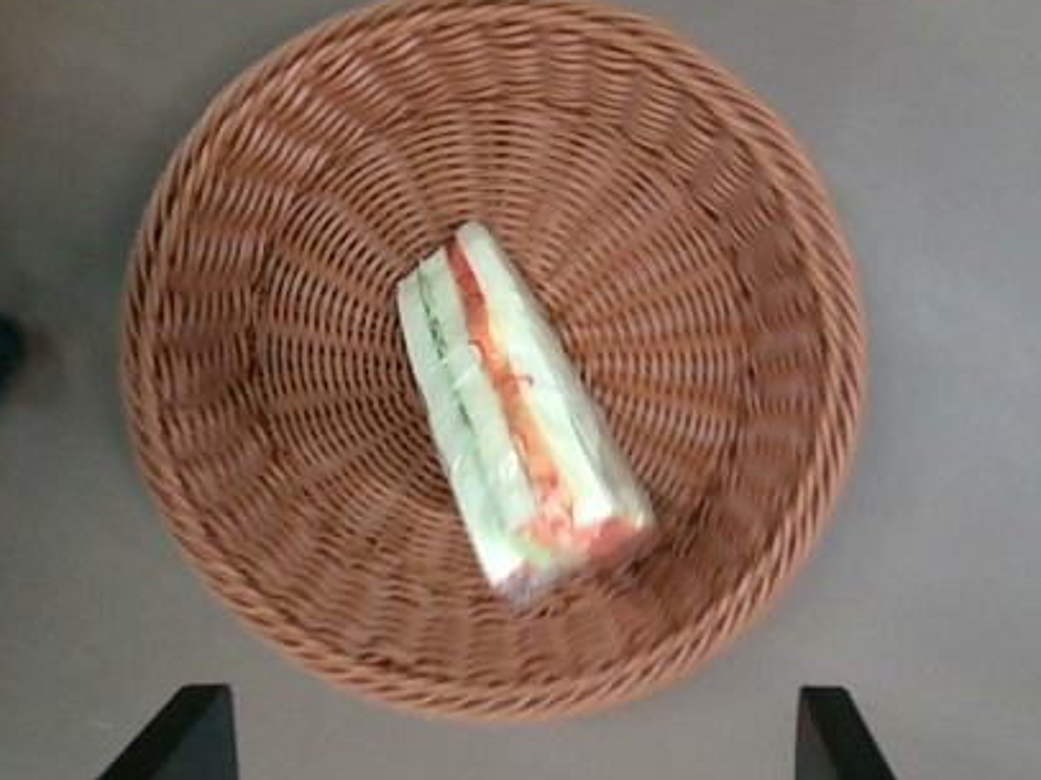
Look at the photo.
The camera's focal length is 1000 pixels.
the round reddish-brown woven wicker basket est. width: 0.29 m
